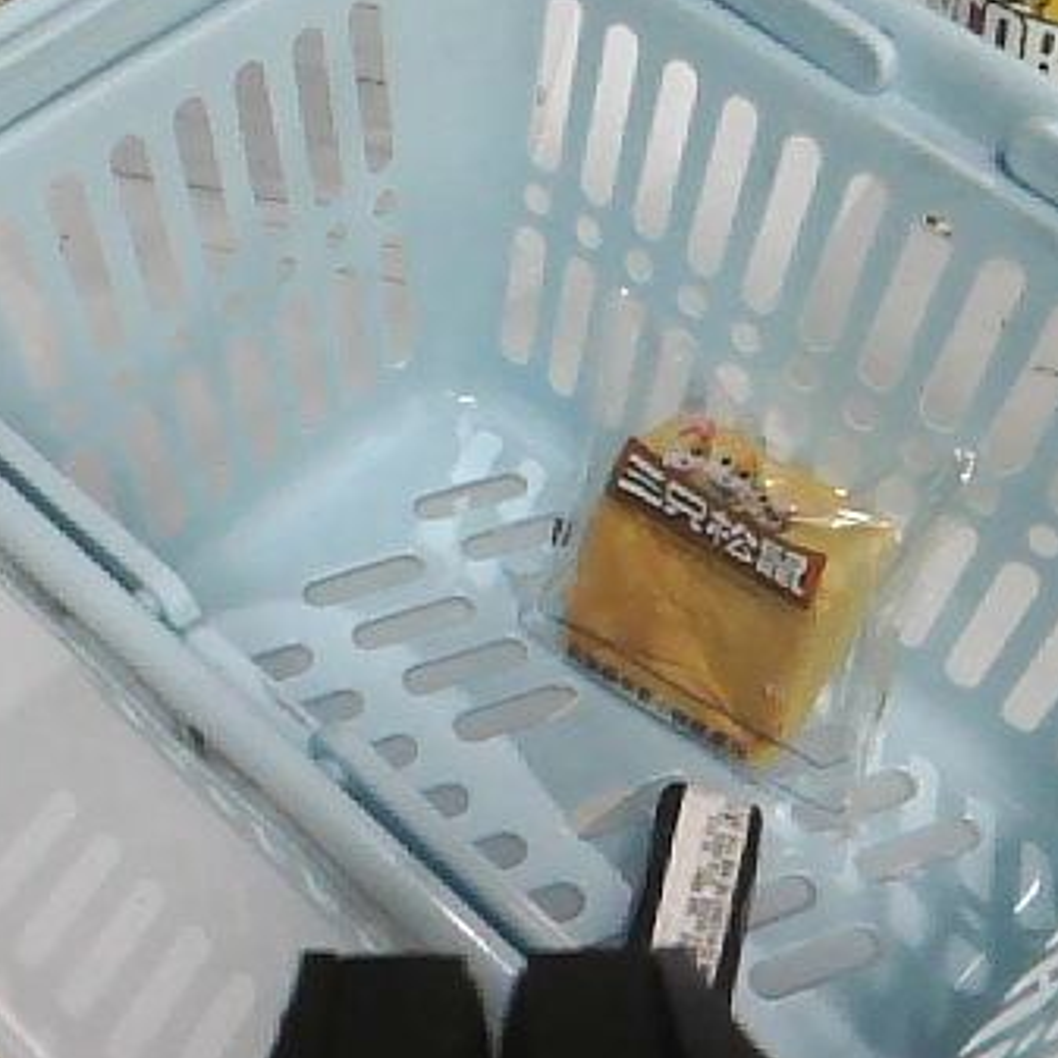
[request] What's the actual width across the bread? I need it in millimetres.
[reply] Close to 78 mm.
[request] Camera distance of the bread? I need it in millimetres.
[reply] It's about 406 mm away.
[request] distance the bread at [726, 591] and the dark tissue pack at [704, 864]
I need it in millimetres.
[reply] 76 mm
